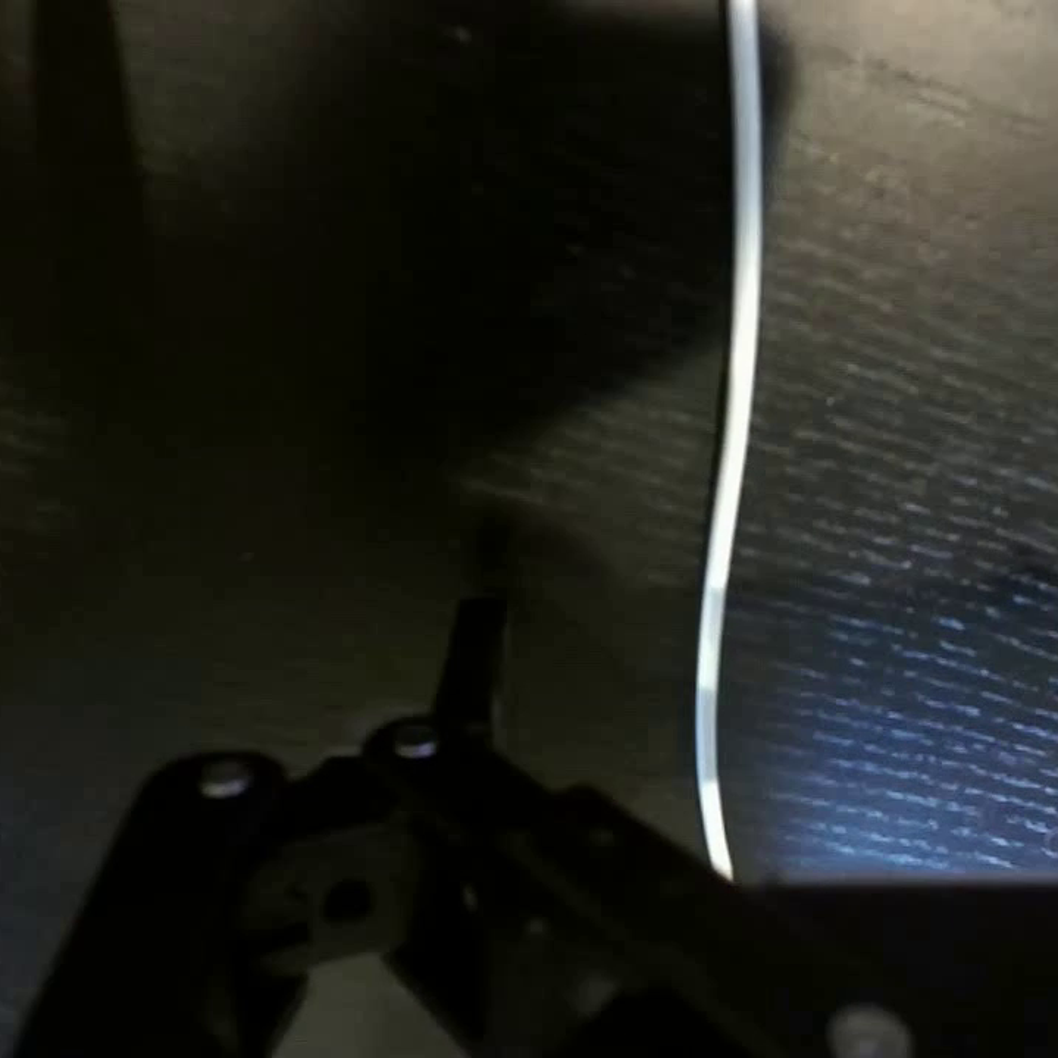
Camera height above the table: 5.7 inches.
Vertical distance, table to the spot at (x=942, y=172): 0.0 inches.
